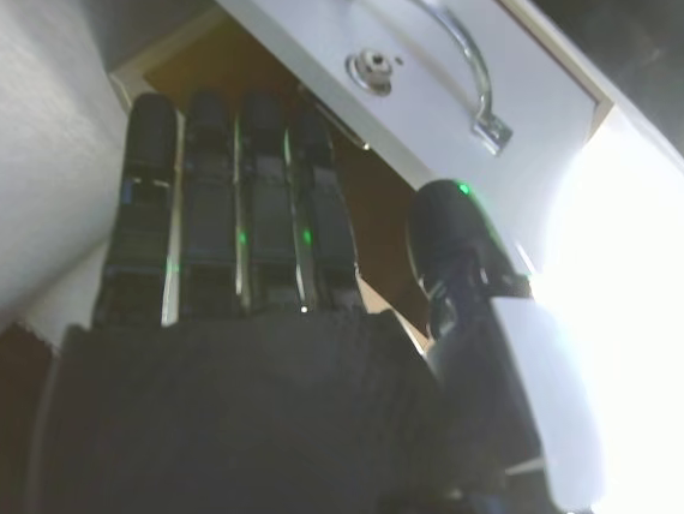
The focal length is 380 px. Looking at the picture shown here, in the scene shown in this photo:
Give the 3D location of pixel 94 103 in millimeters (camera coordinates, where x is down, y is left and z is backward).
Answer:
(-101, 163, -251)

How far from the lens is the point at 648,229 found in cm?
53.7

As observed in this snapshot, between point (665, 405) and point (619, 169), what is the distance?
342mm

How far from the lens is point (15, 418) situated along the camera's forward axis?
1.618 ft

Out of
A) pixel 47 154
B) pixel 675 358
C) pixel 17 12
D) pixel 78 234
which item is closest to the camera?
pixel 17 12

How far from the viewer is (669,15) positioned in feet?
1.896

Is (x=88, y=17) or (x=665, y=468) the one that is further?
(x=665, y=468)

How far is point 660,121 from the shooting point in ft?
2.003

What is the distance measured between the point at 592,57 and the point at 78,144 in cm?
75.5

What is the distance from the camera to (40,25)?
7.33 inches

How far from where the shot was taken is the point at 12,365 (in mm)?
501

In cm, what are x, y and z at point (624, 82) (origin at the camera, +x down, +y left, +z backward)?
(-30.0, -48.3, -62.1)

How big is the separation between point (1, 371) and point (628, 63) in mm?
1090

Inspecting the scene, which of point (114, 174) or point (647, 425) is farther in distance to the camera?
point (647, 425)

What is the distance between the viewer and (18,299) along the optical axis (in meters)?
0.339

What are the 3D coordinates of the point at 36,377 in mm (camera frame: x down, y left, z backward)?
(163, 413, -503)

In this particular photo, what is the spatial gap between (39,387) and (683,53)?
111.1 cm

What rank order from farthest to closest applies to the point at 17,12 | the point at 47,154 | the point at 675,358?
the point at 675,358 → the point at 47,154 → the point at 17,12

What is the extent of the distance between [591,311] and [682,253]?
0.198 m

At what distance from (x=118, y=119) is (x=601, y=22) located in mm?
793

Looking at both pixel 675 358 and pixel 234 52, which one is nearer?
pixel 234 52

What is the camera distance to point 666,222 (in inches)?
21.49

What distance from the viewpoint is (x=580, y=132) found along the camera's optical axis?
0.301 meters
